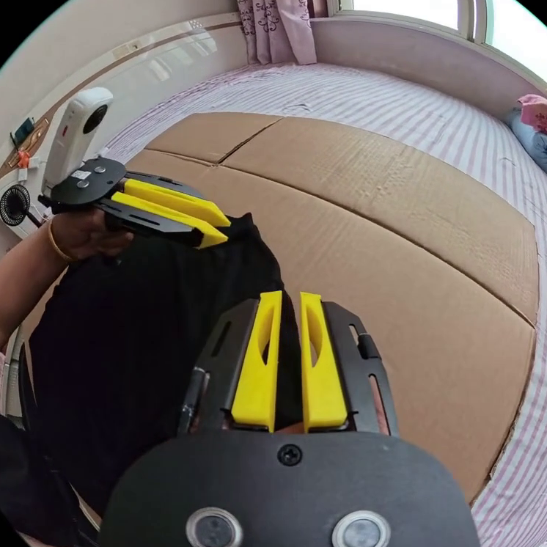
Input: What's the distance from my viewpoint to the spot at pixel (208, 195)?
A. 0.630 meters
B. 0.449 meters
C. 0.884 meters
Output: B
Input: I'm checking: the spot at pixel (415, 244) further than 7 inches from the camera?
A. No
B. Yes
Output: B
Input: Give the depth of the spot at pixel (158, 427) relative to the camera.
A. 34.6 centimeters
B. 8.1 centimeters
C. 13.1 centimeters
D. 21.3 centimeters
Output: D
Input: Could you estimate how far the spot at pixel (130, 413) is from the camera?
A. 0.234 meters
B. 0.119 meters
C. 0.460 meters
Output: A
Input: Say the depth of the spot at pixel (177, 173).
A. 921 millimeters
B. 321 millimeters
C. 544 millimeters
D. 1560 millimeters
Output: C
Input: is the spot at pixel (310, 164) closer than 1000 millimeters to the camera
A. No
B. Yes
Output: B
